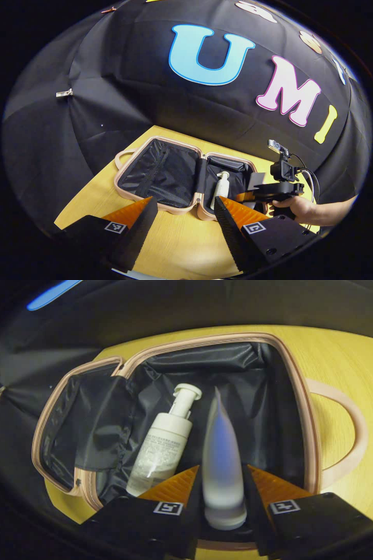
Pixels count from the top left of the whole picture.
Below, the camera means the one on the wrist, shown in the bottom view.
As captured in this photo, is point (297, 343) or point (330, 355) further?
point (297, 343)

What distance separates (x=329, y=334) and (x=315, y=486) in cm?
40.4

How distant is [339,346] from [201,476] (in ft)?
1.280

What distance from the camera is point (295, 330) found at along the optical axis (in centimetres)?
26.2

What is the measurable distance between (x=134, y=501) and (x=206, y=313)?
0.417 m

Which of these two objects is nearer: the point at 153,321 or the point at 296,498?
the point at 296,498

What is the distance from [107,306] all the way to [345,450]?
0.559 m

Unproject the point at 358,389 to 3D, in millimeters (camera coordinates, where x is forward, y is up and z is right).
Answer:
(143, 50, 267)

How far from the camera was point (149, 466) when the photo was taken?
0.175 m

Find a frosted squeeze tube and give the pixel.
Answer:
(222, 460)

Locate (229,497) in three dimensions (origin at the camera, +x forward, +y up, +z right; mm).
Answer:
(92, -58, 25)

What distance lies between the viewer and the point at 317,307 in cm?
18.4

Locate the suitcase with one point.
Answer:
(299, 410)

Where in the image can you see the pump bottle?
(163, 445)

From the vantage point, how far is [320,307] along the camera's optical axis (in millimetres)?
179

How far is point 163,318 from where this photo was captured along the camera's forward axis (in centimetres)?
35.0

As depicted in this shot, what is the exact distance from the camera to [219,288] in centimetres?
21.9

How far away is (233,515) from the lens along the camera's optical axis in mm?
80

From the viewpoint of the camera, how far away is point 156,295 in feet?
0.868

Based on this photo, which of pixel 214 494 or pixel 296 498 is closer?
pixel 296 498
